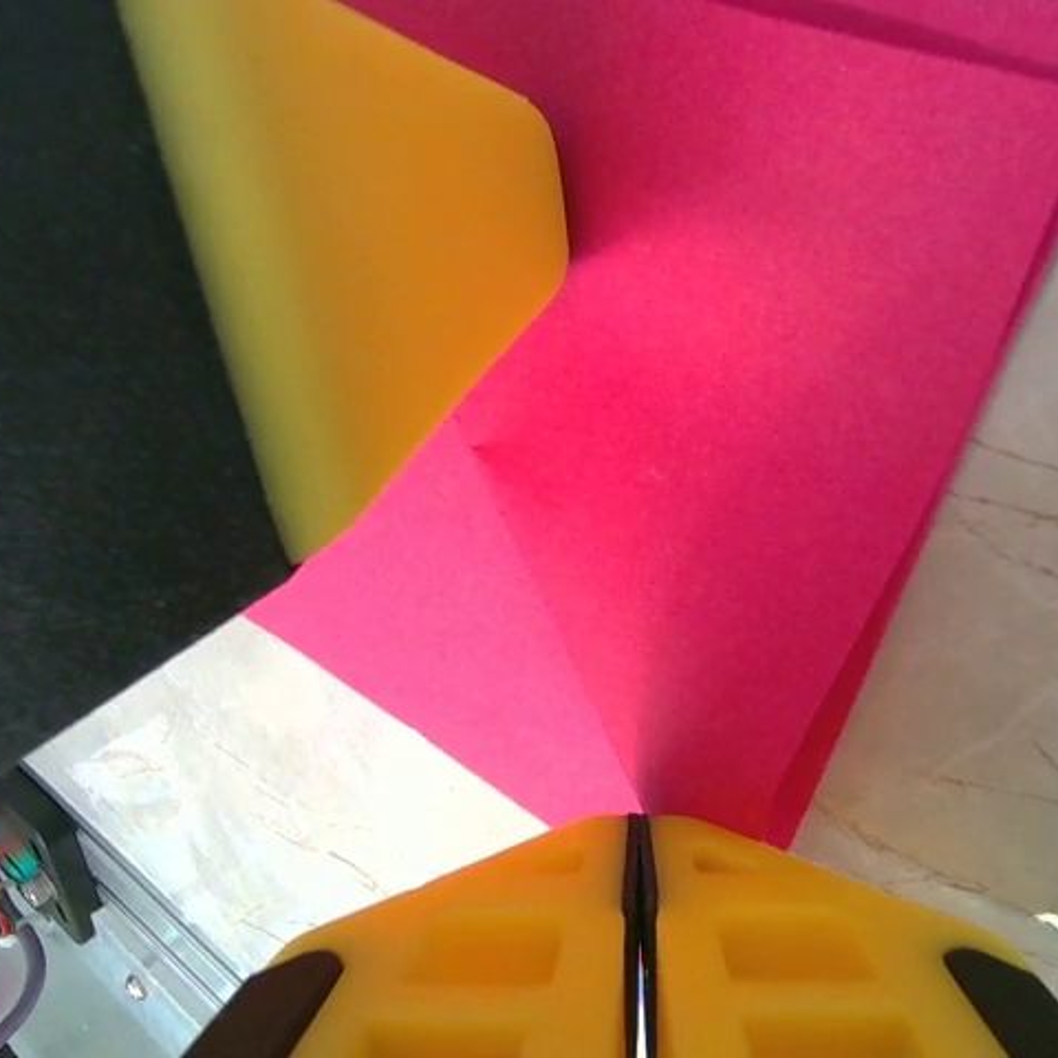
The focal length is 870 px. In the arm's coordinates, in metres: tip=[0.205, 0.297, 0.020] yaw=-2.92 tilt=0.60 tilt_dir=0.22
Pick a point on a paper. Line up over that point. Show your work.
Paper: pixel (620, 589)
Going straight down, the gripper lands at: (689, 802)
Error right in the picture ≈ -0.009 m
Error up in the picture ≈ 0.026 m
Picture right, in the arm's axes = (cos(yaw), sin(yaw)) = (cos(-2.92), sin(-2.92)) = (-0.976, -0.220)
Picture up, in the arm's axes = (-sin(yaw), cos(yaw)) = (0.220, -0.976)
Move = error right × picture right + error up × picture up = -0.009 × (-0.976, -0.220) + 0.026 × (0.220, -0.976) = (0.015, -0.023) m
Target = tip + move = (0.205, 0.297) + (0.015, -0.023) = (0.220, 0.274) m
Length of the move = √(0.015² + (-0.023)²) = 0.027 m
Already lined up (within 0.02 m)? 0.027 ≥ 0.02, so no
